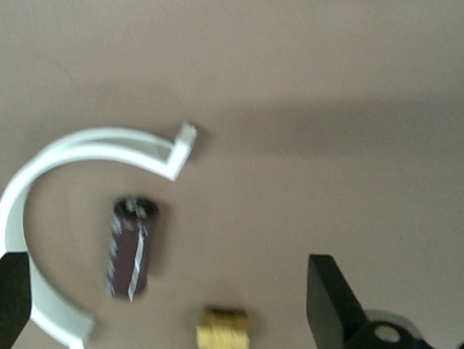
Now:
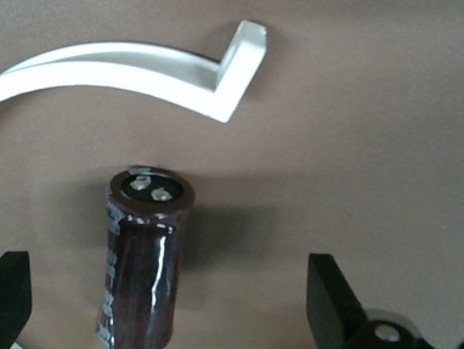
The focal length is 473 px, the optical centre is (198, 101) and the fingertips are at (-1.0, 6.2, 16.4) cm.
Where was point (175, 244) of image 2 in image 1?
[147, 240]
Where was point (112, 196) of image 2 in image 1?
[115, 212]
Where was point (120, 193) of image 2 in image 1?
[119, 210]
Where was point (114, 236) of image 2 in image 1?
[115, 233]
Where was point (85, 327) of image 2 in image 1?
[98, 284]
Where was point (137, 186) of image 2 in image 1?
[129, 208]
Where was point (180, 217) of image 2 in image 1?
[151, 226]
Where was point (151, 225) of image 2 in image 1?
[134, 229]
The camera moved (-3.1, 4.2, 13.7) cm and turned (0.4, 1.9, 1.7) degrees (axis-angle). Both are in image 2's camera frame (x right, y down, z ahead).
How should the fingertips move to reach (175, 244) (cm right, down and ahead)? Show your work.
Match in image 1: (147, 240)
Lens distortion: small
Without the rotation = (147, 240) rotated by (-0.4, -1.9, -1.7) degrees = (135, 246)
Parallax in x = 135 − 175 = -40 px
Pixels from centre = 135 − 198 = -63 px
Depth = (focal length × move right − pixels from centre × move ahead) ÷ parallax = (473 × (-3.1) − (-63) × 13.7) ÷ (-40) = (-1466.3 − (-863.1)) ÷ (-40) = -603.2 ÷ (-40) = 15.1 cm
Right of the camera = (x − centre x) × depth ÷ focal length = (175 − 198) × 15.1 ÷ 473 = -0.7 cm
Down from the camera = (y − centre y) × depth ÷ focal length = (244 − 101) × 15.1 ÷ 473 = 4.6 cm
From the fingertips = (right, down, depth) − fingertips = (-0.7, 4.6, 15.1) − (-1.0, 6.2, 16.4) = (0.3, -1.6, -1.3) cm
Is that point where the fingertips would close? maybe
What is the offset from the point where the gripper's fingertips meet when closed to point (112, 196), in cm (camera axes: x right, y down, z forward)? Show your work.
Match in image 1: (115, 212)
Lens distortion: small, but the shift is too small to rely on once the turn is undone
Depth ≈ 15.5 cm
Right of the camera = (x − centre x) × depth ÷ focal length = (112 − 198) × 15.5 ÷ 473 = -2.8 cm
Down from the camera = (y − centre y) × depth ÷ focal length = (196 − 101) × 15.5 ÷ 473 = 3.1 cm
From the fingertips = (right, down, depth) − fingertips = (-2.8, 3.1, 15.5) − (-1.0, 6.2, 16.4) = (-1.8, -3.1, -0.9) cm
Is that point where the fingertips would close? no
